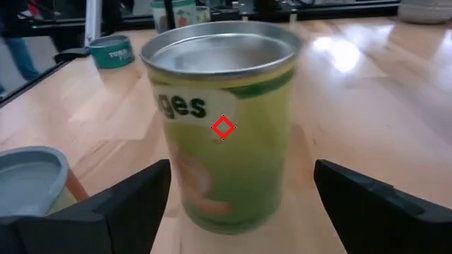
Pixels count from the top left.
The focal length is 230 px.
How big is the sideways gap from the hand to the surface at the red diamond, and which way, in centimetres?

left 1 centimeter

